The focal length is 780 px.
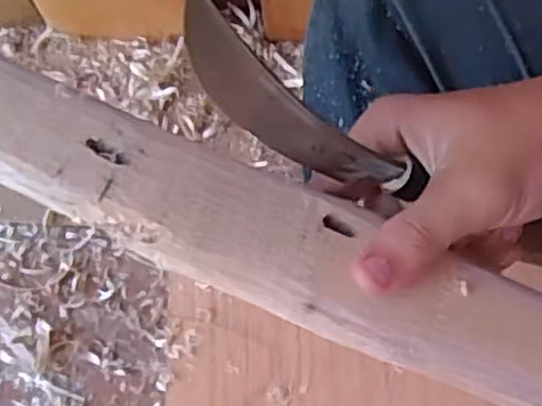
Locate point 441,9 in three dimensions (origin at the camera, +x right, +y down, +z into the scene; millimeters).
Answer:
(88, -100, 392)

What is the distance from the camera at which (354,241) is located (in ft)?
0.897

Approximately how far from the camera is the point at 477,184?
26.1 cm

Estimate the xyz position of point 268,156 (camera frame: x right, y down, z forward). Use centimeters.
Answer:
(-0.1, -3.5, 58.6)

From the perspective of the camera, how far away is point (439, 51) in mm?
394

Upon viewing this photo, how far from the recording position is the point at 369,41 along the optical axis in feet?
1.315

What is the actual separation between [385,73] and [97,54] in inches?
11.69

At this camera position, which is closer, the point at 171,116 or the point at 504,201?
the point at 504,201

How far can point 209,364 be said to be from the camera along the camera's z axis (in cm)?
38.3

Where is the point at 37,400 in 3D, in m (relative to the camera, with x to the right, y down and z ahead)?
(-0.158, 0.133, 0.559)

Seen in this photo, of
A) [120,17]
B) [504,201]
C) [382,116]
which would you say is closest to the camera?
[504,201]

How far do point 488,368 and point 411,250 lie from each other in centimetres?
4.9

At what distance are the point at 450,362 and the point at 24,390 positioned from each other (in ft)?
1.249

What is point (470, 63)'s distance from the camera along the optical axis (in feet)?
1.284

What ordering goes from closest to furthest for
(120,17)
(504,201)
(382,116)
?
(504,201), (382,116), (120,17)

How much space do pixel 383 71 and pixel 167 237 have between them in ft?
0.608

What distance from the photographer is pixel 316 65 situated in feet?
1.423

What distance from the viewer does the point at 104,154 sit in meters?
0.265

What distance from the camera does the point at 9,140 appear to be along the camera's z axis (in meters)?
0.259

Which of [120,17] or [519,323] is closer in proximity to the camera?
[519,323]

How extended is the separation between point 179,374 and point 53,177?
0.518 feet

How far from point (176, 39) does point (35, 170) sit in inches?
14.55
